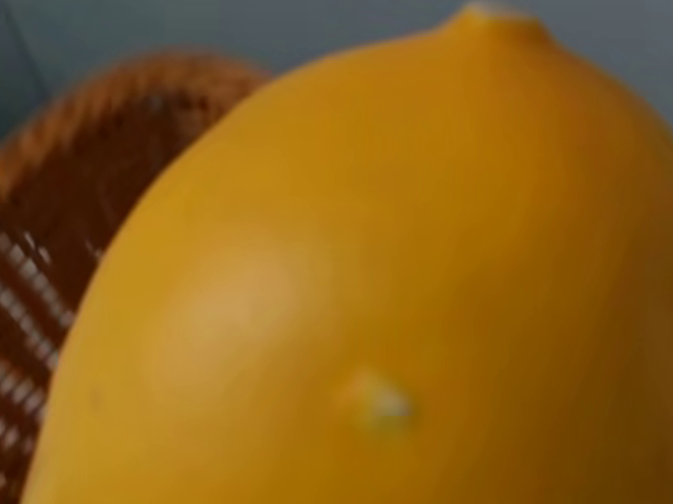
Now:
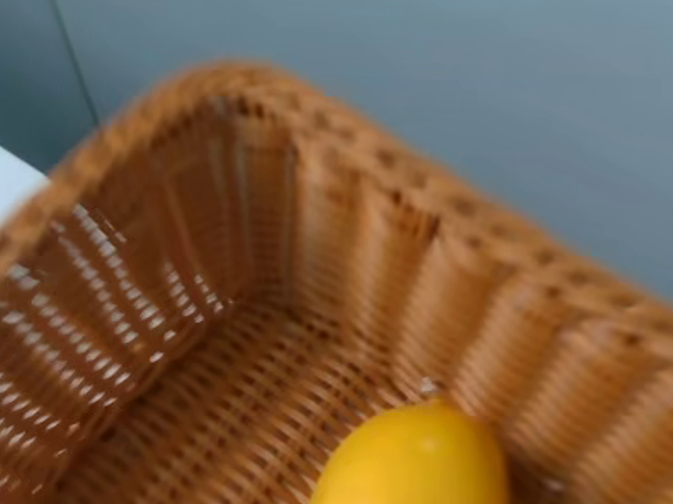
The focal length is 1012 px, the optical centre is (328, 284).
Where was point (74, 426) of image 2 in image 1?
[0, 480]
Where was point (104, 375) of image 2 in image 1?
[32, 423]
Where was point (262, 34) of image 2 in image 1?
[217, 29]
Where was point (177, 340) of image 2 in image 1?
hidden
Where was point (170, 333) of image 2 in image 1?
hidden
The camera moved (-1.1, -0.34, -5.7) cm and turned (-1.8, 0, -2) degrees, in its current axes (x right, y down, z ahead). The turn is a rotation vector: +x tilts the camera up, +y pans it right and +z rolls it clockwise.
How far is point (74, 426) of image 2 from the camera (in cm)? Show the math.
Same point in image 1: (0, 480)
Lens distortion: small
Corrected for the turn = (0, 480) rotated by (1.8, 0, 2) degrees = (-4, 436)
Shift in x = -4 - 74 = -78 px
Pixels from centre = -4 - 328 = -332 px
Depth = (focal length * move right - pixels from centre * move ahead) / shift = (1012 * (-1.1) - (-332) * (-5.7)) / (-78) = (-1113.2 - 1892.4) / (-78) = -3005.6 / (-78) = 38.5 cm
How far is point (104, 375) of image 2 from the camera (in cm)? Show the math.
Same point in image 1: (32, 423)
Lens distortion: small
Corrected for the turn = (32, 423) rotated by (1.8, 0, 2) degrees = (29, 380)
Shift in x = 29 - 104 = -75 px
Pixels from centre = 29 - 328 = -299 px
Depth = (focal length * move right - pixels from centre * move ahead) / shift = (1012 * (-1.1) - (-299) * (-5.7)) / (-75) = (-1113.2 - 1704.3) / (-75) = -2817.5 / (-75) = 37.6 cm
